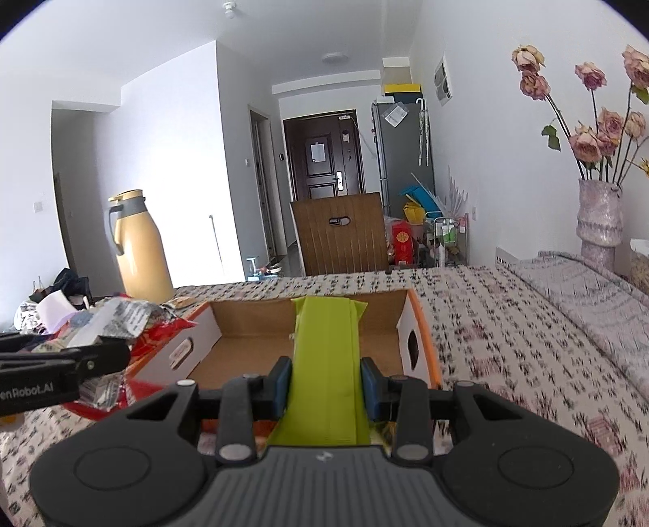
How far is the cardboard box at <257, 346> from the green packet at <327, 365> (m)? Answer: 0.352 meters
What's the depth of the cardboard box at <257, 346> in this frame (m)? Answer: 0.464 meters
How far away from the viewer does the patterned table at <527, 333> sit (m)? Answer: 0.385 meters
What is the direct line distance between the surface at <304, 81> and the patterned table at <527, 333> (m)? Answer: 4.697 meters
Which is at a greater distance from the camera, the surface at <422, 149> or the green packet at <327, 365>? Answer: the surface at <422, 149>
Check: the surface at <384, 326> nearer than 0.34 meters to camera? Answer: no
